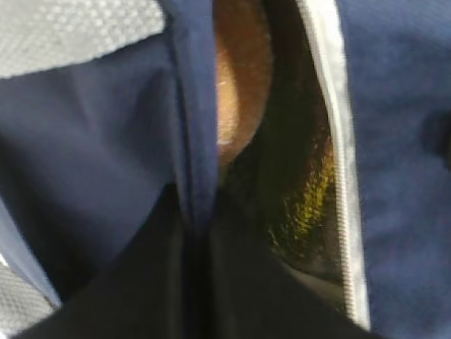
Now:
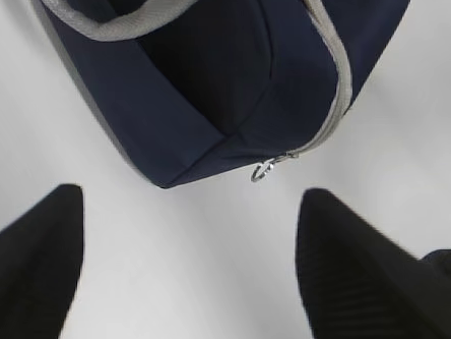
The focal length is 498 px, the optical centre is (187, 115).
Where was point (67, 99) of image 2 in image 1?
out of view
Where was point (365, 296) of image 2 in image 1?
on the gripper
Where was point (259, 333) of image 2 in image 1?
out of view
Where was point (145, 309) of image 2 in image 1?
out of view
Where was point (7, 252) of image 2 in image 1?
on the gripper
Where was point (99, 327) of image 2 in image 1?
out of view
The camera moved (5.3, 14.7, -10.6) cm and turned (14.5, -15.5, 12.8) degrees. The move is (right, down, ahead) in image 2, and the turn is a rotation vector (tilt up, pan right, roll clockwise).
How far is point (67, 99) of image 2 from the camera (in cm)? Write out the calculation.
Match in image 1: out of view, so can't triangulate
Depth ≈ 37.7 cm
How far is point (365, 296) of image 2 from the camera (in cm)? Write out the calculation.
Match in image 1: it moves with the camera, so can't triangulate
Depth ≈ 8.4 cm
